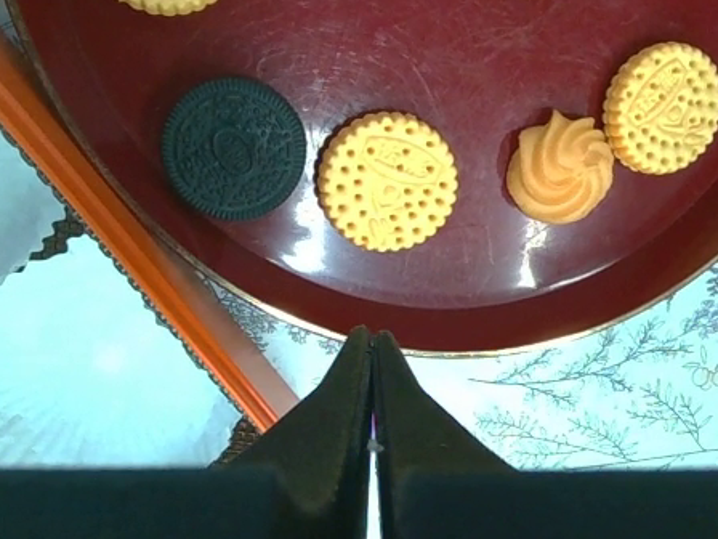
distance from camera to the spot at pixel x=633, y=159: 25.2 cm.
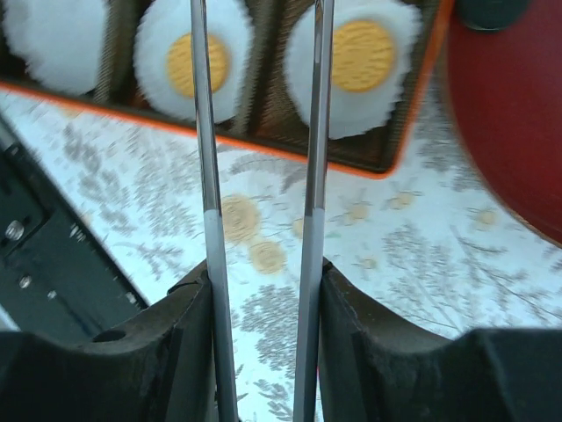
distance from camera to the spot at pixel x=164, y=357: 6.0 cm.
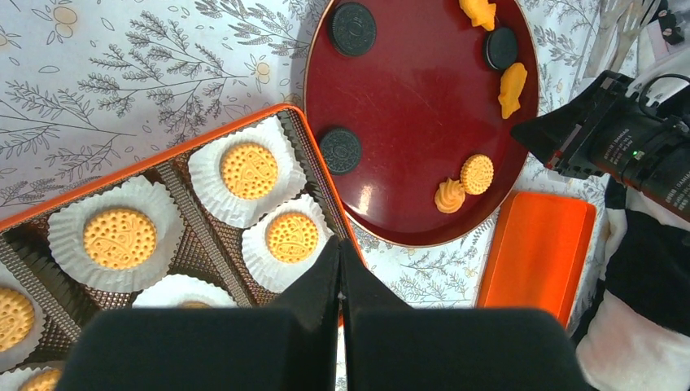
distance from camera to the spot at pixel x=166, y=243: 28.7 cm.
